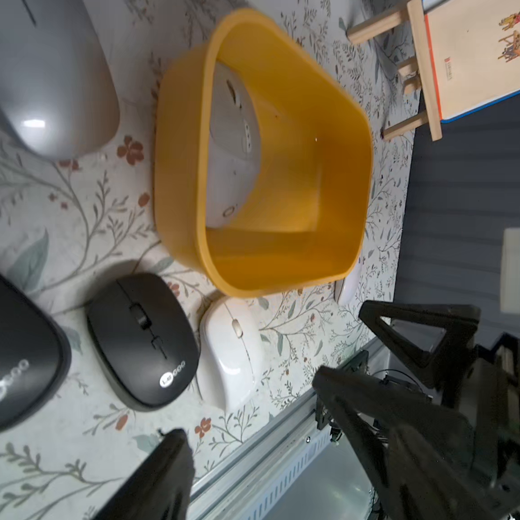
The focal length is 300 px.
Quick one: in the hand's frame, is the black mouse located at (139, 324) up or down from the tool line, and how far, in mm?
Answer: Down by 25 millimeters.
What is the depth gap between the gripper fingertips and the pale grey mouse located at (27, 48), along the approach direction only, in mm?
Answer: 90 millimeters.
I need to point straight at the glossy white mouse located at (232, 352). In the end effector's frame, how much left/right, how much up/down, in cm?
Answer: Left by 5 centimeters, down by 8 centimeters.
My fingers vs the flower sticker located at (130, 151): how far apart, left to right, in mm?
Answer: Left by 98 millimeters.
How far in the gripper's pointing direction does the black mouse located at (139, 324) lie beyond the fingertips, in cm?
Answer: 9 centimeters.
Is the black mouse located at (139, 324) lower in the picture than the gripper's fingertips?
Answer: Nope.
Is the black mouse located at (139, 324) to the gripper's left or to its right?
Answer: Left.
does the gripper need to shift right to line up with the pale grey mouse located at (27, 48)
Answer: Nope.
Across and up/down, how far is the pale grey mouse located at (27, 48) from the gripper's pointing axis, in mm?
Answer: Left by 108 millimeters, up by 109 millimeters.
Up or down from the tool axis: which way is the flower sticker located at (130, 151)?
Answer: Up.
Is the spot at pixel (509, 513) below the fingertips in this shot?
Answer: Yep.
